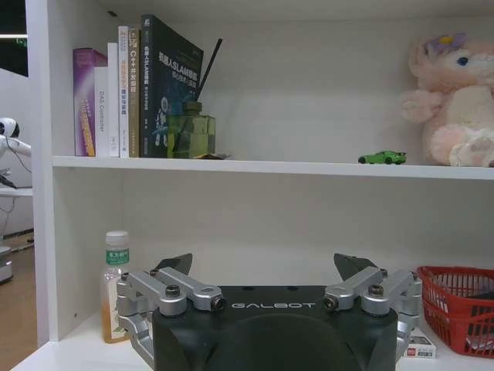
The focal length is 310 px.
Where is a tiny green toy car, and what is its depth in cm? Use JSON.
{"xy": [383, 158], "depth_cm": 52.9}
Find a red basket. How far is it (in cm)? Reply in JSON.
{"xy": [459, 305], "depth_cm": 54.1}
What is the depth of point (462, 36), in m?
0.590
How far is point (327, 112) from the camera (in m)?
0.700
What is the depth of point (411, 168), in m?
0.464
